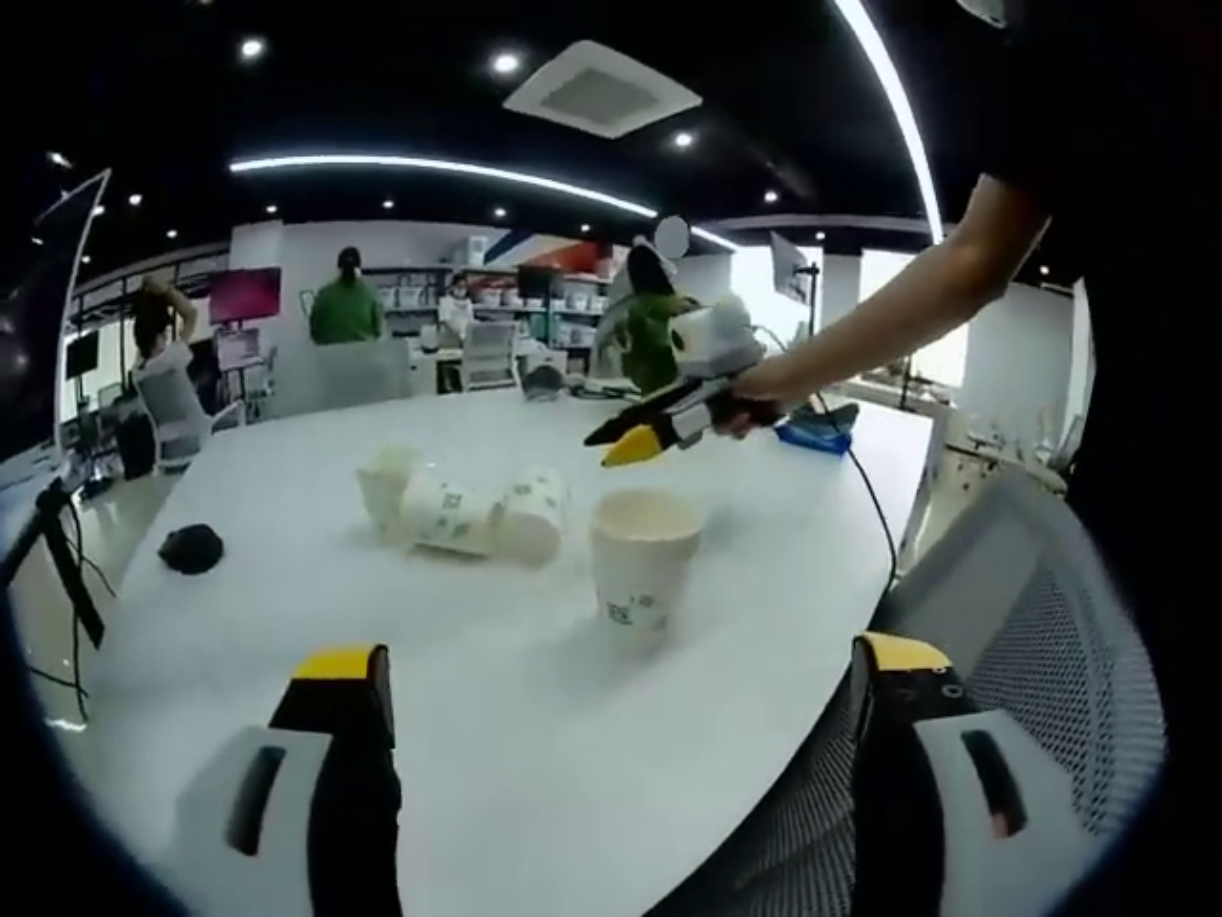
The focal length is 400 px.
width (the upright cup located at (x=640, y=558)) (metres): 0.060
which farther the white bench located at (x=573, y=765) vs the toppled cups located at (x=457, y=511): toppled cups
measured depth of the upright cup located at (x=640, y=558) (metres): 0.224
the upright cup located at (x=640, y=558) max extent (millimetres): 93
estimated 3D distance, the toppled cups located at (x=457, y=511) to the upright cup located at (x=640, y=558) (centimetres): 18.9
